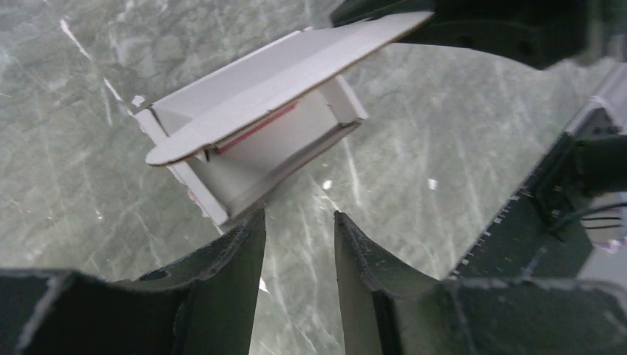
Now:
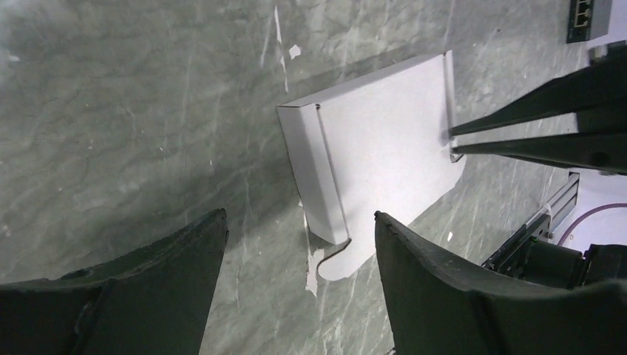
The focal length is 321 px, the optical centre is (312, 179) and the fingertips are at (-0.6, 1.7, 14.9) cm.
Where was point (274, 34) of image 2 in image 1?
[112, 97]
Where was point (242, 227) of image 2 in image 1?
[151, 252]
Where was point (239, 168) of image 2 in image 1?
[126, 207]
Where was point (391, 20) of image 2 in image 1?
[230, 29]
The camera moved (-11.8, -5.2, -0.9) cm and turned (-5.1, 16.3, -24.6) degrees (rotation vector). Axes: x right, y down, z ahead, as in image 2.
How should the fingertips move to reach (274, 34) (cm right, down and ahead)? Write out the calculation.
Match in image 1: (112, 97)
Lens distortion: small
Without the rotation = (112, 97) rotated by (5.1, -16.3, 24.6) degrees = (25, -81)
Shift in x = 25 − 274 = -249 px
Pixels from centre = 25 − 312 = -287 px
Depth = (focal length × move right − pixels from centre × move ahead) ÷ shift = (321 × (-11.8) − (-287) × (-0.9)) ÷ (-249) = (-3787.8 − 258.3) ÷ (-249) = -4046.1 ÷ (-249) = 16.2 cm
Right of the camera = (x − centre x) × depth ÷ focal length = (274 − 312) × 16.2 ÷ 321 = -1.9 cm
Down from the camera = (y − centre y) × depth ÷ focal length = (34 − 179) × 16.2 ÷ 321 = -7.3 cm
From the fingertips = (right, down, depth) − fingertips = (-1.9, -7.3, 16.2) − (-0.6, 1.7, 14.9) = (-1.3, -9.0, 1.3) cm
If I closed now, would that point be between the fingertips? no
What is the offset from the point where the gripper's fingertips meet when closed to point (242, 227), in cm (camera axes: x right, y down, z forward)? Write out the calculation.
Match in image 1: (151, 252)
Lens distortion: small
Without the rotation = (151, 252) rotated by (5.1, -16.3, 24.6) degrees = (3, 125)
Shift in x = 3 − 242 = -239 px
Pixels from centre = 3 − 312 = -309 px
Depth = (focal length × move right − pixels from centre × move ahead) ÷ shift = (321 × (-11.8) − (-309) × (-0.9)) ÷ (-239) = (-3787.8 − 278.1) ÷ (-239) = -4065.9 ÷ (-239) = 17.0 cm
Right of the camera = (x − centre x) × depth ÷ focal length = (242 − 312) × 17.0 ÷ 321 = -3.7 cm
Down from the camera = (y − centre y) × depth ÷ focal length = (227 − 179) × 17.0 ÷ 321 = 2.5 cm
From the fingertips = (right, down, depth) − fingertips = (-3.7, 2.5, 17.0) − (-0.6, 1.7, 14.9) = (-3.1, 0.8, 2.1) cm
If I closed now, would that point be between the fingertips? no
